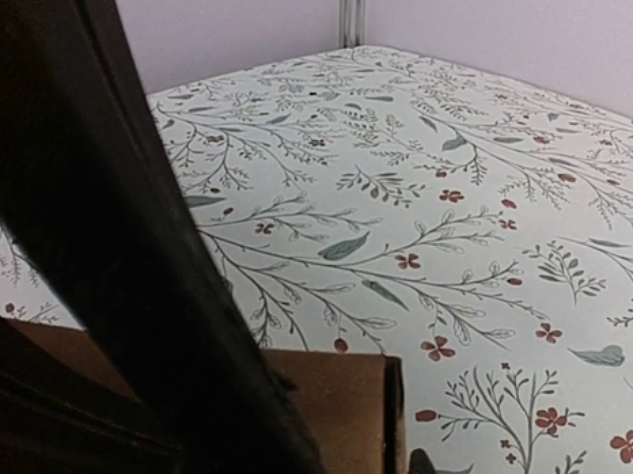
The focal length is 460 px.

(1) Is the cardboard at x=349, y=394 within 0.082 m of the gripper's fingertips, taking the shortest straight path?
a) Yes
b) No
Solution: a)
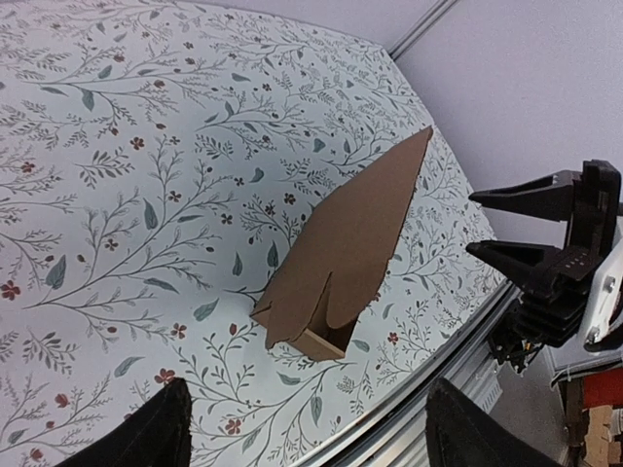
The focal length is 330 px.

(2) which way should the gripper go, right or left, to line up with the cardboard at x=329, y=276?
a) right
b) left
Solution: a)
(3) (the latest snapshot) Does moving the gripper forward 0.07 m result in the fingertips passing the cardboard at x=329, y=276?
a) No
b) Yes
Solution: a)
